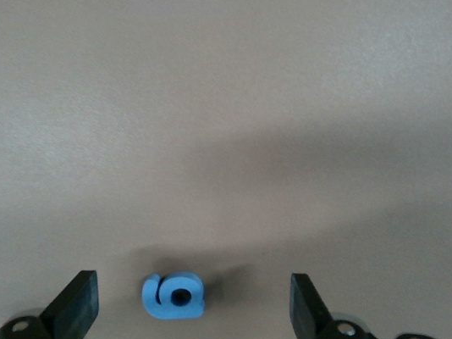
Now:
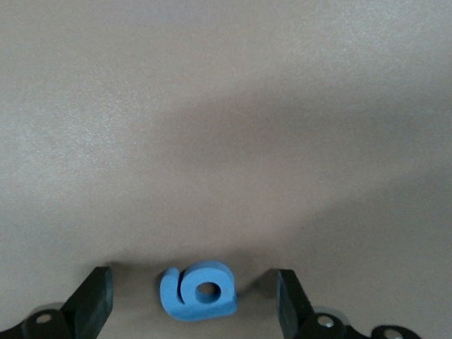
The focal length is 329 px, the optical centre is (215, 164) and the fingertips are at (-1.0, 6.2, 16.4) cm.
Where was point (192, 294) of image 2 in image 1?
[168, 297]
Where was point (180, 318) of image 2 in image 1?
[158, 316]
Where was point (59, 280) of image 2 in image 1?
[42, 281]
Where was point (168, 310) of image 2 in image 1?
[148, 309]
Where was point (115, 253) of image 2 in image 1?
[101, 258]
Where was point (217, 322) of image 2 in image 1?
[187, 323]
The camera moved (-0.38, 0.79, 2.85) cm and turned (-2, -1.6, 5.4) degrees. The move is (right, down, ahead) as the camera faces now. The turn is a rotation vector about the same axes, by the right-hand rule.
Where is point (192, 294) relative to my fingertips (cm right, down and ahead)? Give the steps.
Same point in image 1: (168, 297)
Lens distortion: small
Without the rotation = (168, 297) rotated by (2, 1.6, -5.4) degrees = (190, 287)
Parallax in y = 287 − 294 = -7 px, too small to triangulate
Depth ≈ 14.3 cm
Right of the camera = (x − centre x) × depth ÷ focal length = (192 − 215) × 14.3 ÷ 329 = -1.0 cm
Down from the camera = (y − centre y) × depth ÷ focal length = (294 − 164) × 14.3 ÷ 329 = 5.7 cm
Offset = (right, down, depth) − fingertips = (-1.0, 5.7, 14.3) − (-1.0, 6.2, 16.4) = (0.0, -0.5, -2.1) cm
Would closing now pinch that exact spot? yes
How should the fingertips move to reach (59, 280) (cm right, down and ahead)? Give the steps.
Same point in image 1: (42, 281)
Lens distortion: small
Without the rotation = (42, 281) rotated by (2, 1.6, -5.4) degrees = (66, 282)
Parallax in x = 66 − 59 = 7 px, too small to triangulate
Depth ≈ 15.2 cm
Right of the camera = (x − centre x) × depth ÷ focal length = (59 − 215) × 15.2 ÷ 329 = -7.2 cm
Down from the camera = (y − centre y) × depth ÷ focal length = (280 − 164) × 15.2 ÷ 329 = 5.4 cm
Offset = (right, down, depth) − fingertips = (-7.2, 5.4, 15.2) − (-1.0, 6.2, 16.4) = (-6.2, -0.8, -1.2) cm
Would closing now pinch that exact spot? no
